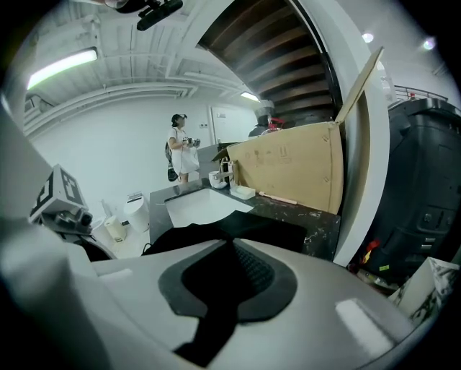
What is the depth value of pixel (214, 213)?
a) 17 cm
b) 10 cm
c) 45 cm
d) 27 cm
c
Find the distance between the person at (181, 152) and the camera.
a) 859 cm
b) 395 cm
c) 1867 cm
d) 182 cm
d
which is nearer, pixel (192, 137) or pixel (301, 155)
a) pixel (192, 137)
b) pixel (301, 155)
b
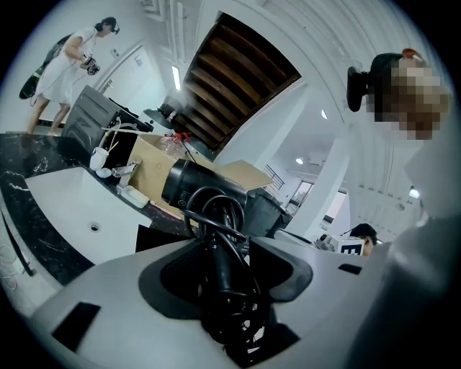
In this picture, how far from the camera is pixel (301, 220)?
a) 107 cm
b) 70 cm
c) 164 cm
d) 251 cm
a
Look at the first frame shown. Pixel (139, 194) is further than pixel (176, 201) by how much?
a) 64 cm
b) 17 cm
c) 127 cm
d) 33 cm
c
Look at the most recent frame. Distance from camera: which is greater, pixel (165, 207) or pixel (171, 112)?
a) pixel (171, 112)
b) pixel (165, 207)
a
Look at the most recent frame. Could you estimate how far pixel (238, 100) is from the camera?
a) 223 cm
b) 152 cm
b
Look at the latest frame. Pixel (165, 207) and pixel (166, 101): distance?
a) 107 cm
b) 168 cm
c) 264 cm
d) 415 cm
b
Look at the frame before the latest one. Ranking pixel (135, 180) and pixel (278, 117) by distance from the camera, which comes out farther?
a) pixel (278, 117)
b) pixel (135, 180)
a
